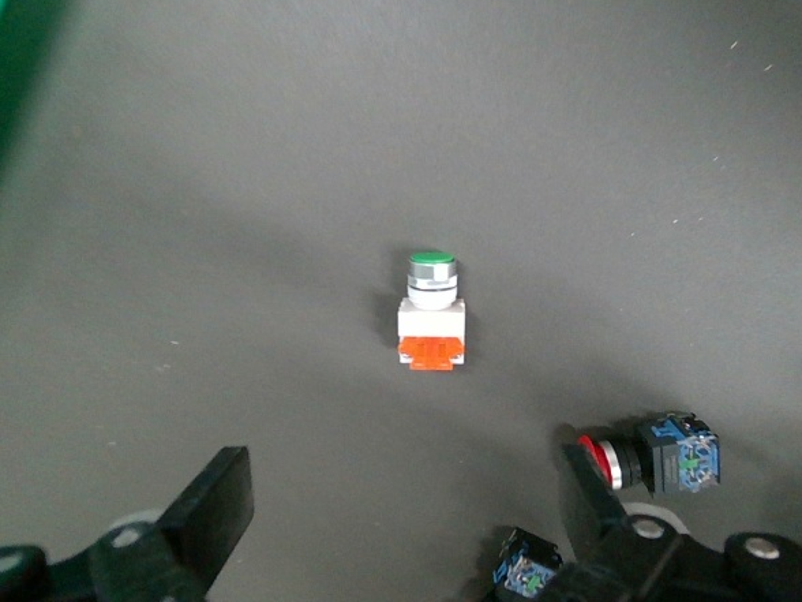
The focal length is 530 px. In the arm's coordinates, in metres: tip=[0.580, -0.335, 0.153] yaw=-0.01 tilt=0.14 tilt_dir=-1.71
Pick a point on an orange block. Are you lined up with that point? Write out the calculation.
Orange block: pixel (428, 352)
Where the gripper would land: (426, 340)
Error right in the image ~ 0.001 m
Error up in the image ~ -0.008 m
Image right, in the arm's axes = (cos(yaw), sin(yaw)) = (cos(-0.01), sin(-0.01)) = (1.000, -0.010)
Image up, in the arm's axes = (-sin(yaw), cos(yaw)) = (0.010, 1.000)
Move = error right * image right + error up * image up = 0.001 * (1.000, -0.010) + (-0.008) * (0.010, 1.000) = (0.001, -0.008) m
Target = tip + move = (0.580, -0.335) + (0.001, -0.008) = (0.581, -0.343) m
Distance to move = sqrt(0.001**2 + (-0.008)**2) = 0.008 m
Lined up (within 0.02 m)? 0.008 < 0.02, so yes
